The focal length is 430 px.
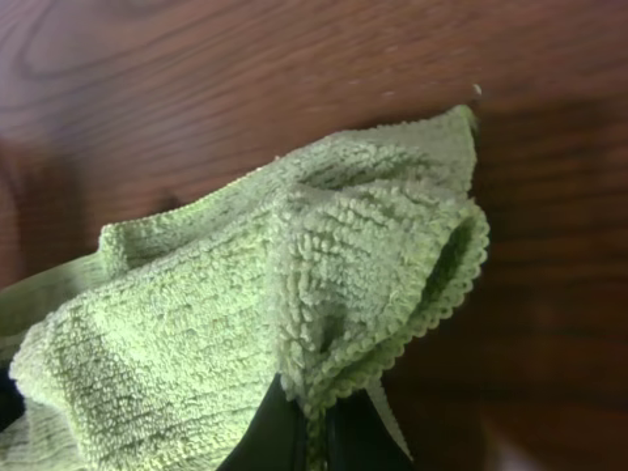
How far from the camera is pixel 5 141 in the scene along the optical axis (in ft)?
0.971

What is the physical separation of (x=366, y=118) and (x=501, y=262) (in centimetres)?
5.9

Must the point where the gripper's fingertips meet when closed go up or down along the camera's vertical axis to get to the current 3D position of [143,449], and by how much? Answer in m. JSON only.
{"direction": "down", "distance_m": 0.036}

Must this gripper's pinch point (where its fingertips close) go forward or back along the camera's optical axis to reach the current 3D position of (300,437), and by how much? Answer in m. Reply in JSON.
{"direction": "back", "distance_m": 0.029}

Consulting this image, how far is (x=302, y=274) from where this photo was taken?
0.281 feet

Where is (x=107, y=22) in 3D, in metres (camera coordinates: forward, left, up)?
(0.234, 0.115, 0.119)

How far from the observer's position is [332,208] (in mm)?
88

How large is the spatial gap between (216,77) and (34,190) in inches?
6.36

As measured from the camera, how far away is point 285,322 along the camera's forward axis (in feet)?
0.267

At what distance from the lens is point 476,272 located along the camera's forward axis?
8.7 cm

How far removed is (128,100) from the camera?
0.692 feet

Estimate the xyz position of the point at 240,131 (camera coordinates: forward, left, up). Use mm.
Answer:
(164, 29, 40)

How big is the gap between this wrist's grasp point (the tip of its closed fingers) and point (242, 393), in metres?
0.039

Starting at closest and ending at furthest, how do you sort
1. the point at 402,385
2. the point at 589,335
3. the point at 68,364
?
the point at 589,335 → the point at 402,385 → the point at 68,364

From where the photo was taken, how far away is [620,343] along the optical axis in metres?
0.091

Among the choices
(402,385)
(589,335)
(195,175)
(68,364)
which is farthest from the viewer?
(195,175)

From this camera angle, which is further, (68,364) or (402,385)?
(68,364)

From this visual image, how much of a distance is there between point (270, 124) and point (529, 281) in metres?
0.101

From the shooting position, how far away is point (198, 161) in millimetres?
175

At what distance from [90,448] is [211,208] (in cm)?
9.3

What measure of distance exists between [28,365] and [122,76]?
0.475 feet

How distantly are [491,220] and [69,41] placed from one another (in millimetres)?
272

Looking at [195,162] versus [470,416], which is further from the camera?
[195,162]

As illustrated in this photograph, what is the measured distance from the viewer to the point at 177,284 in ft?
0.431

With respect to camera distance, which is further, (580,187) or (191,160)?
(191,160)

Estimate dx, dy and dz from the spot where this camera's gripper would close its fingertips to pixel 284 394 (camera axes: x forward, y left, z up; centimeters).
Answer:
(-2.1, 0.4, 0.7)

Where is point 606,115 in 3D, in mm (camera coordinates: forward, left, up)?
(97, -67, 28)
